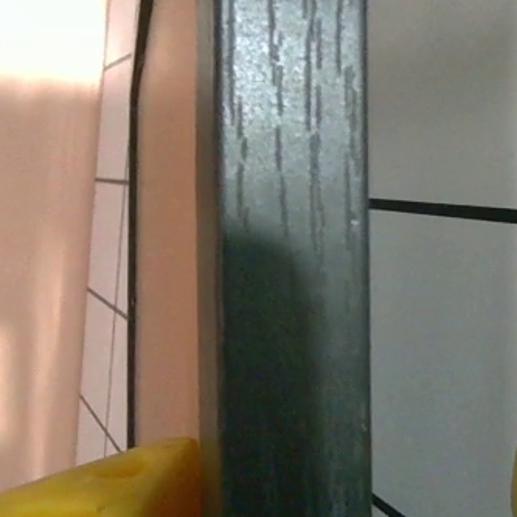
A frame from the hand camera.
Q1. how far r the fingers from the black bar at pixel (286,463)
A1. Around 1.3 inches, I'd say.

